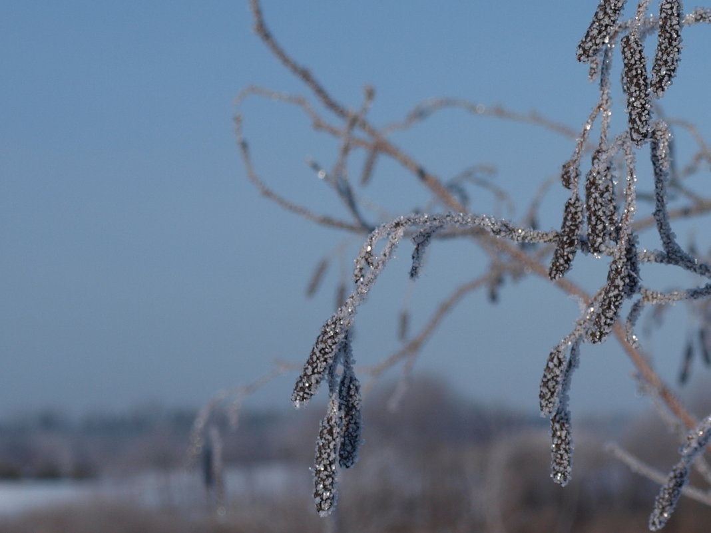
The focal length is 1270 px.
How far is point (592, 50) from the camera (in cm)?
33.0
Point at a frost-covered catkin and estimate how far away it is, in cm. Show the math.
Location: (326, 460)
Edges: (322, 516), (333, 395)
Size in the image = √((333 − 322)² + (516 − 395)²) = 121 px
Real size ≈ 3.1 cm
Distance from the camera = focal length × real size / size in the image = 1270 × 3.1 / 121 = 32.5 cm
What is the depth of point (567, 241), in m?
0.334
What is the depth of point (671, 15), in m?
0.326
